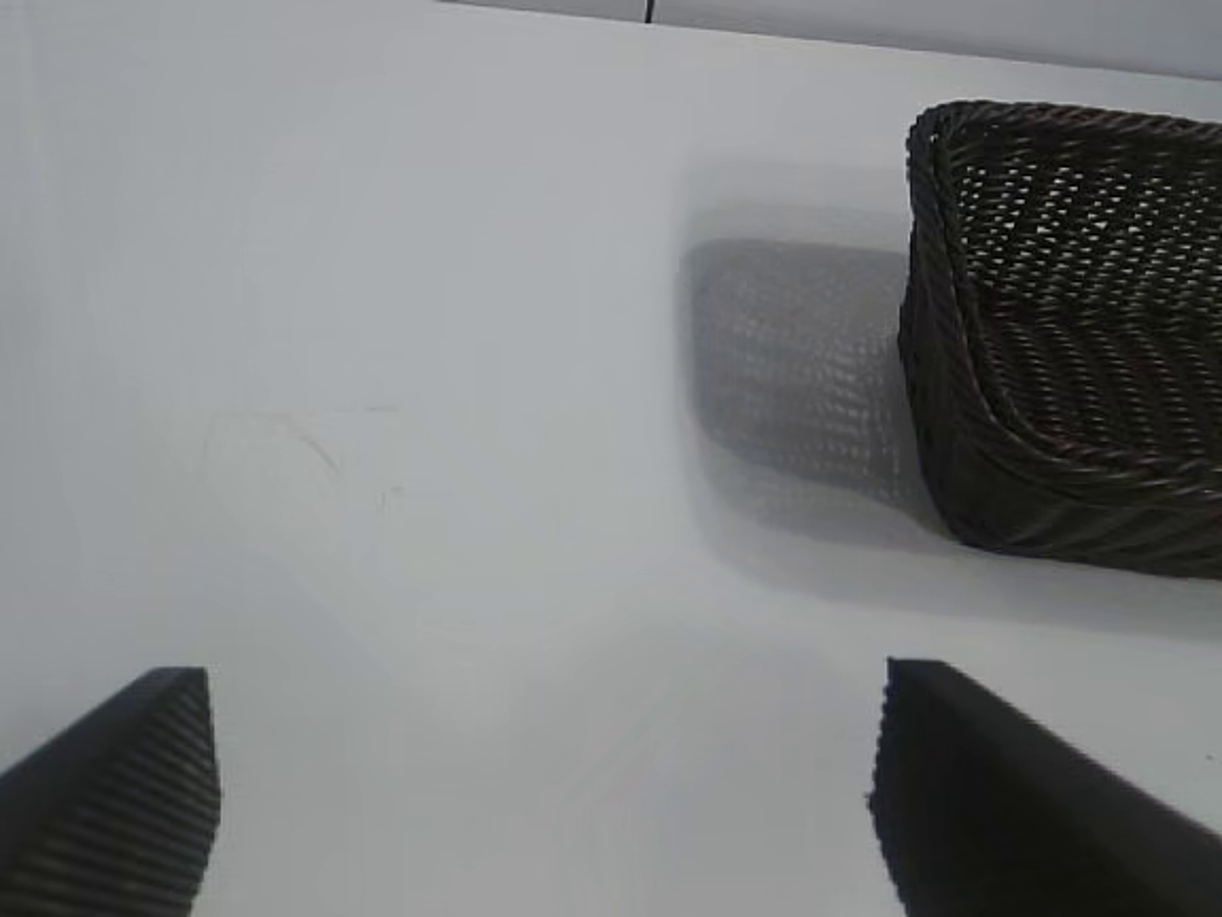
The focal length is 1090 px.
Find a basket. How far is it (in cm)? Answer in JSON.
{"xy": [1059, 340], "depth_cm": 51.0}
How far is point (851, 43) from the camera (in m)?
0.701
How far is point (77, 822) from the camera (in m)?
0.087
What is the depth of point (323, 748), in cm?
36.5
